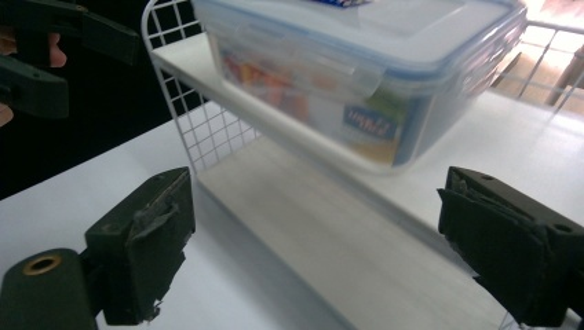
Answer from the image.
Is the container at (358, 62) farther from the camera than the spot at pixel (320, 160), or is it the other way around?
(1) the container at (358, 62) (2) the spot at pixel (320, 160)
2
